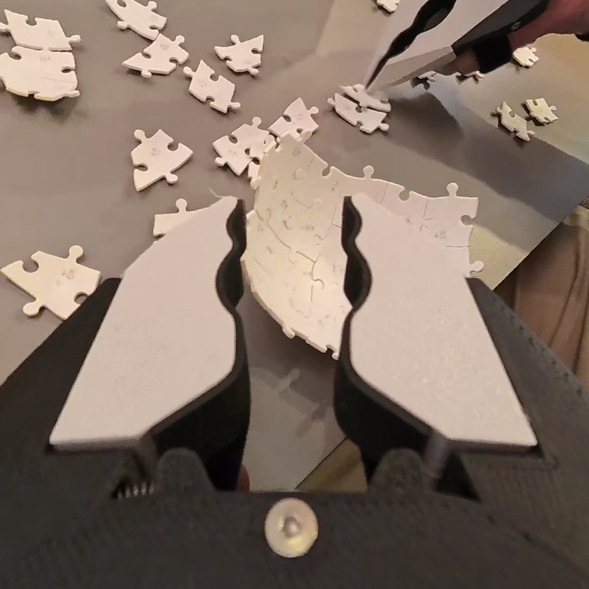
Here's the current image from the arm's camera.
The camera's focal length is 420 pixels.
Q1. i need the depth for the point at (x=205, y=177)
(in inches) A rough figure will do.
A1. Around 9 inches.

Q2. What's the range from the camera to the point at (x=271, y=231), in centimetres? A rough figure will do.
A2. Looks like 20 centimetres.

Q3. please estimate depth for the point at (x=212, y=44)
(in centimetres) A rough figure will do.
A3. Roughly 26 centimetres from the viewpoint.

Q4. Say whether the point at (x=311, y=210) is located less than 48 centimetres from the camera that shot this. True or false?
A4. true

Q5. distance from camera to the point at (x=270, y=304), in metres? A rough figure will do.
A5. Close to 0.19 metres.

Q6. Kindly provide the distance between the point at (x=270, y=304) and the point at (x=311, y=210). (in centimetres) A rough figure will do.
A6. Around 6 centimetres, point to point.

